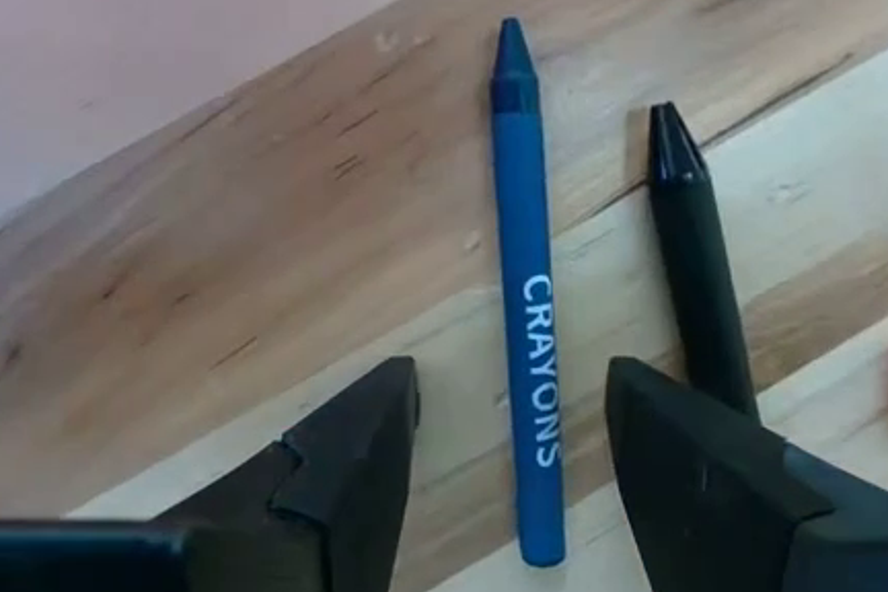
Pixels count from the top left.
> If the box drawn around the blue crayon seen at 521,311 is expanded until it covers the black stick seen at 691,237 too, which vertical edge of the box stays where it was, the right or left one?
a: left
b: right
a
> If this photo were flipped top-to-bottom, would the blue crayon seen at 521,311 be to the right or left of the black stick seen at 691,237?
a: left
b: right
a
